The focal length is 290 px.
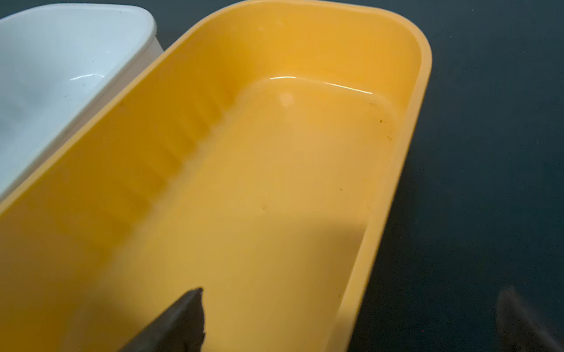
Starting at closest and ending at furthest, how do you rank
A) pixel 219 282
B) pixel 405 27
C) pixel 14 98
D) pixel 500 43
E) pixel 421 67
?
pixel 421 67 < pixel 405 27 < pixel 219 282 < pixel 500 43 < pixel 14 98

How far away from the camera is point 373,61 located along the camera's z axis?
19.7cm

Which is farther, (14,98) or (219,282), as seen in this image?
(14,98)

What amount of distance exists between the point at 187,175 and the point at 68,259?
7.1 centimetres

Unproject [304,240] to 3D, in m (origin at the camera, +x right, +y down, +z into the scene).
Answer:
(0.015, 0.035, 0.180)

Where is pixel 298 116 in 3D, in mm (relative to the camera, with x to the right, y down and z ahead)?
(15, -44, 229)

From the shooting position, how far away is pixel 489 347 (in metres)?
0.128

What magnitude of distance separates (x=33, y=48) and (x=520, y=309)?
0.385 metres

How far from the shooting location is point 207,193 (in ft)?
0.715

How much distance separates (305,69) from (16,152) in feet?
0.806

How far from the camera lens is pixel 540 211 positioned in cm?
14.4

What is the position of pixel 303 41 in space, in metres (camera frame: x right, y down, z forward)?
(0.017, -0.098, 0.220)

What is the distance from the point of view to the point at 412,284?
0.151m

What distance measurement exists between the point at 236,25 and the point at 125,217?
0.460ft

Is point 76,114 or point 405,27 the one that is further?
point 76,114

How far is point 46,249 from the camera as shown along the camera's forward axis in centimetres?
18.0

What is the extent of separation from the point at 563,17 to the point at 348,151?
0.239 meters

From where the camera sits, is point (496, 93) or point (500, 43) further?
point (500, 43)

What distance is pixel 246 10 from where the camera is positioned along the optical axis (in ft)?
0.708

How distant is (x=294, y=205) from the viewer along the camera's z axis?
192 mm

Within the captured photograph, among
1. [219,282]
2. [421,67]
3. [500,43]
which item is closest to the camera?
[421,67]

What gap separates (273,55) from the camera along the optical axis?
0.240m

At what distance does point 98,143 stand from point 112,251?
6.0 cm
